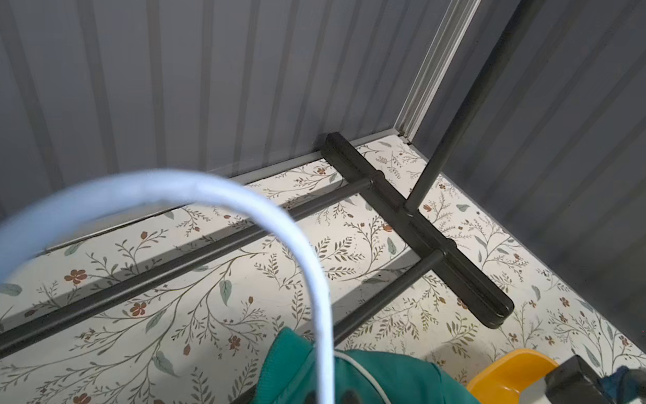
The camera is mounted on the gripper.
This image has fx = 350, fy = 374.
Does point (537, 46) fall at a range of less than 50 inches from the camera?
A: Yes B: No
A

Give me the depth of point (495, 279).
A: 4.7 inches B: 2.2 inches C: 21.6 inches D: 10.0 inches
C

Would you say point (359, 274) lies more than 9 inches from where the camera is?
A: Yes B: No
A

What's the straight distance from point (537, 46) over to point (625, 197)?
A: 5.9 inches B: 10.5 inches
B

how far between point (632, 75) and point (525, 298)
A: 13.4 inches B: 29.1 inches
A

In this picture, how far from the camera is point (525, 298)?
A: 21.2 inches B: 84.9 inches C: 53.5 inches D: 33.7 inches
A

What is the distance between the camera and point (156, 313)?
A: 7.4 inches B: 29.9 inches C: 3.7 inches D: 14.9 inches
D

